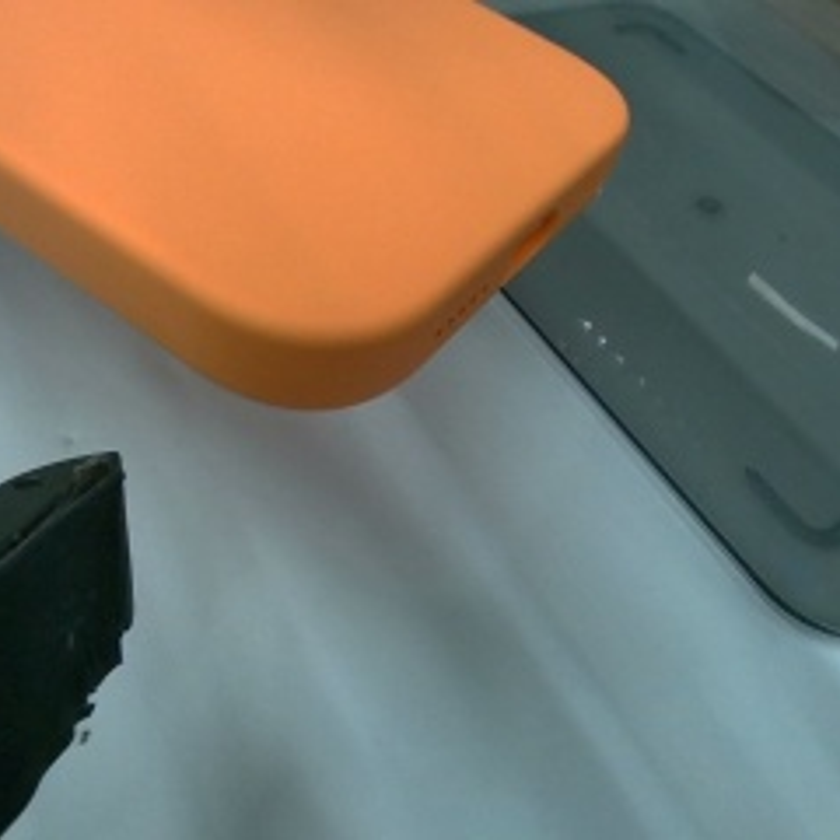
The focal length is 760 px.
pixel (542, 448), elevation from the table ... 0.0 centimetres.
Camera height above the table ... 12.8 centimetres.
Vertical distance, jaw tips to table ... 3.7 centimetres.
